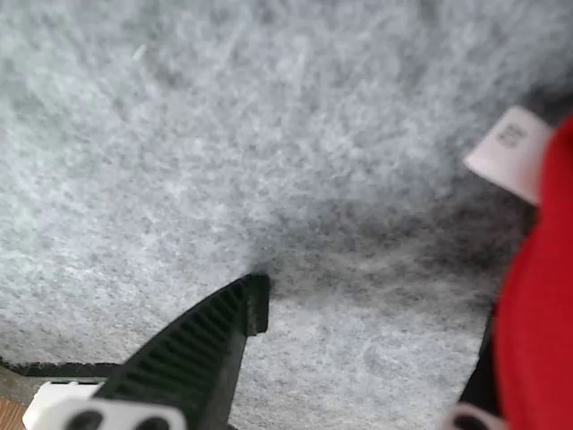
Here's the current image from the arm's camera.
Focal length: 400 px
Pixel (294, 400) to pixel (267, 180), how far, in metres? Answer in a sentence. Pixel (294, 400) and pixel (267, 180) are 0.104 m apart.
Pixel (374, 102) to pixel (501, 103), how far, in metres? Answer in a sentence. Pixel (374, 102) and pixel (501, 103) are 0.020 m apart.
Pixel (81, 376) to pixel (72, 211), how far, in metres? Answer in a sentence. Pixel (81, 376) and pixel (72, 211) are 0.094 m apart.
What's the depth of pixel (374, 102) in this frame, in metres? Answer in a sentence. The z-distance from the camera to pixel (374, 102) is 0.068 m.
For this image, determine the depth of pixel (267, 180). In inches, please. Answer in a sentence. The z-distance from the camera to pixel (267, 180) is 3.3 in.
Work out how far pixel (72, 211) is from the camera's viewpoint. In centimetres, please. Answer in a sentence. Relative to the camera, pixel (72, 211) sits at a depth of 9.9 cm.
